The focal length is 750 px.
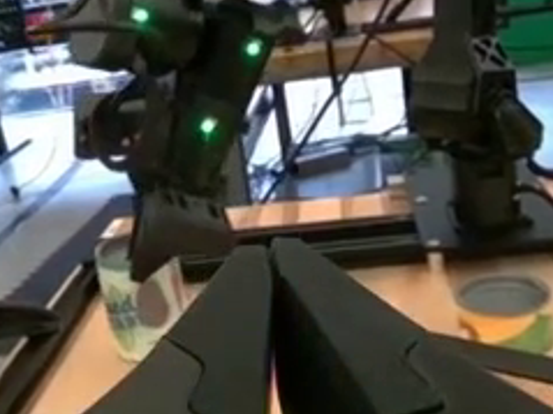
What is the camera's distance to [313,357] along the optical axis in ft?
0.266

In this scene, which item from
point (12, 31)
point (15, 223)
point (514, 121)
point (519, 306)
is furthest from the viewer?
point (12, 31)

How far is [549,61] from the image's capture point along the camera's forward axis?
12.445ft

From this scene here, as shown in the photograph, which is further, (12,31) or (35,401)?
(12,31)

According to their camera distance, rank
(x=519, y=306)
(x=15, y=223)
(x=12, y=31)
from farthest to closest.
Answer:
(x=12, y=31) > (x=15, y=223) > (x=519, y=306)

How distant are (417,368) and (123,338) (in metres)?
0.536

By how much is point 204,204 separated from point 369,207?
332mm

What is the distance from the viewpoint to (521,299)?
21.07 inches

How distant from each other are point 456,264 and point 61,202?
320.4 cm

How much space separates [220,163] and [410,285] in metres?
0.225

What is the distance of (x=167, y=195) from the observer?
484 millimetres

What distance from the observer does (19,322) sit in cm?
59.3

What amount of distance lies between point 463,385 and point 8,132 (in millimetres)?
4900

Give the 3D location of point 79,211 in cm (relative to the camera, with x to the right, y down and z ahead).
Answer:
(-92.7, 2.0, 344.7)

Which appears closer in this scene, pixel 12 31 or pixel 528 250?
pixel 528 250

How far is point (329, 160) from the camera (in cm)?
308.4

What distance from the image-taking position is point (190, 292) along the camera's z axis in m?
0.680

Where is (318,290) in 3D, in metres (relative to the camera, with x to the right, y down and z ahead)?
(0.004, 0.010, 0.089)

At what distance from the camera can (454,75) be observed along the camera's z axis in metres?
0.611

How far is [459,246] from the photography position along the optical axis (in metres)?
0.656

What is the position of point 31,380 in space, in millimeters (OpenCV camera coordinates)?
(-185, 130, 557)

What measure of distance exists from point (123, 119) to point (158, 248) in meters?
0.089

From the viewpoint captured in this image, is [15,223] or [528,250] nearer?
[528,250]
